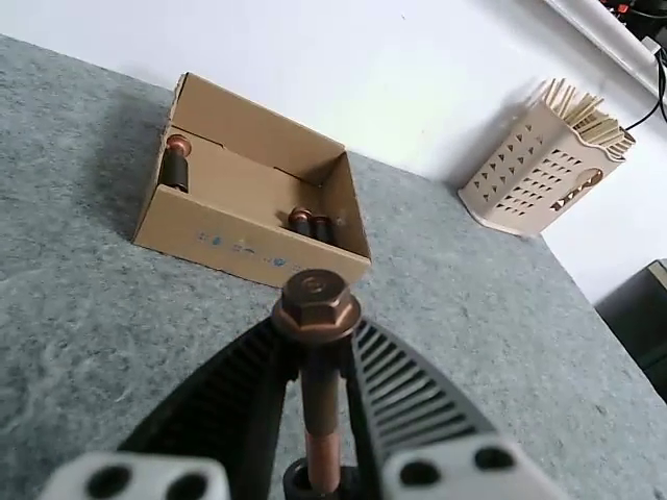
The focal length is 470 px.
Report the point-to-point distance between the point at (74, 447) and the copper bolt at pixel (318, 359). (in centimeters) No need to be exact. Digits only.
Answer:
15
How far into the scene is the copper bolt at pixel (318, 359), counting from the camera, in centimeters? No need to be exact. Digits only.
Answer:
11
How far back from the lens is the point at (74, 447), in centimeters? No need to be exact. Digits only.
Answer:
20
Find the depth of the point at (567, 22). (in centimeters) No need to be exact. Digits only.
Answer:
51
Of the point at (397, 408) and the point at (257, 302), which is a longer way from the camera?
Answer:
point at (257, 302)
